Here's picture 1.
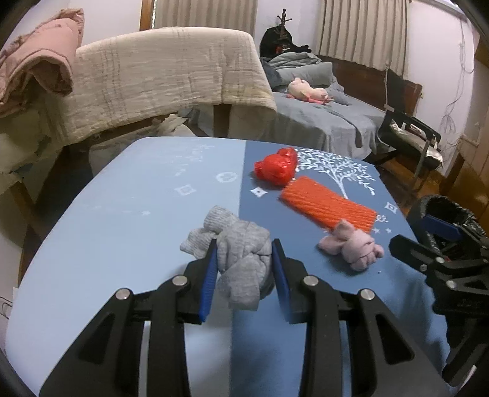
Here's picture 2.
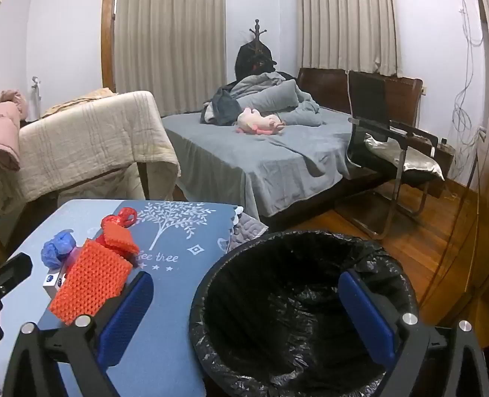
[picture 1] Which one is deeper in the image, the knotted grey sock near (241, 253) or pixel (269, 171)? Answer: Pixel (269, 171), by depth.
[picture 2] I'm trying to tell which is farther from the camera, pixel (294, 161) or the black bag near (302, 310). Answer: That would be pixel (294, 161).
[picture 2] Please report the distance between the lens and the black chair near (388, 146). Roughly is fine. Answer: 1167 millimeters.
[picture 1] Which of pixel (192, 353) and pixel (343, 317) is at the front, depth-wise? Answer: Pixel (343, 317), I think.
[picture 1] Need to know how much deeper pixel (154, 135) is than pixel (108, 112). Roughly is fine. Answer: It's 1182 millimeters deeper.
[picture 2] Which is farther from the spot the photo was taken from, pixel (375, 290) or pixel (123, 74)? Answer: Pixel (123, 74) lies farther out.
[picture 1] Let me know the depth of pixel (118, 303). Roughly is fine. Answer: Approximately 55 millimeters.
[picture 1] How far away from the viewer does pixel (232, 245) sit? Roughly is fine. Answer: The camera is 104 millimeters from pixel (232, 245).
